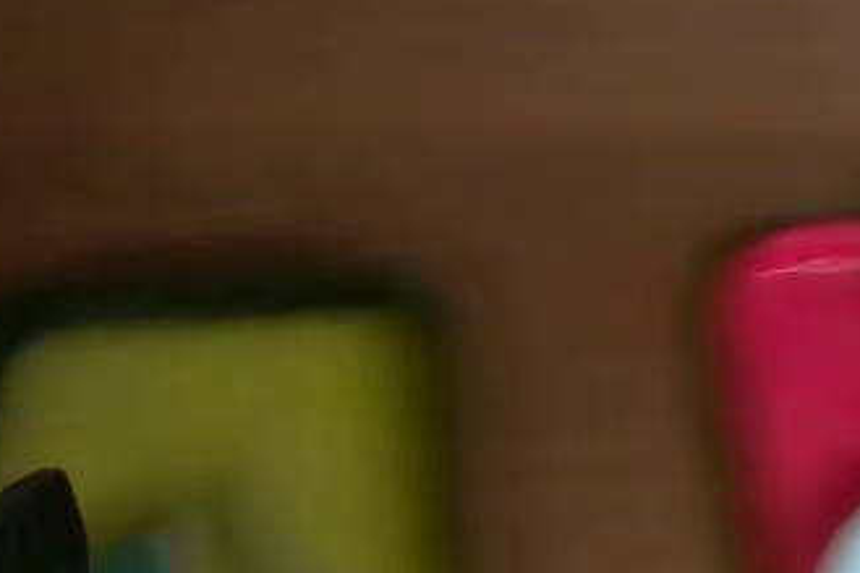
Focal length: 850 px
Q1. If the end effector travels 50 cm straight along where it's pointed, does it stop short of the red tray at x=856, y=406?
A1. Nope.

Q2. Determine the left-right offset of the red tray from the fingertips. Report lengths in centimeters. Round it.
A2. Right by 16 cm.

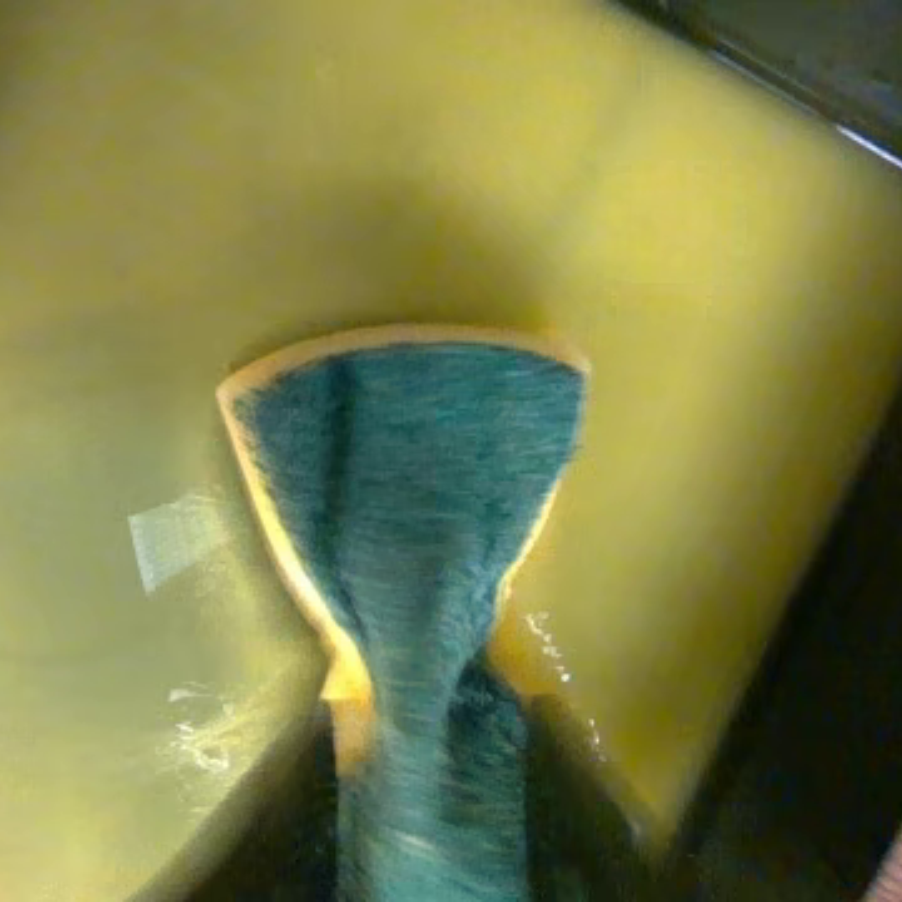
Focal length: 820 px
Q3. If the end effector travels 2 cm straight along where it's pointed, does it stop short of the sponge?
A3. Yep.

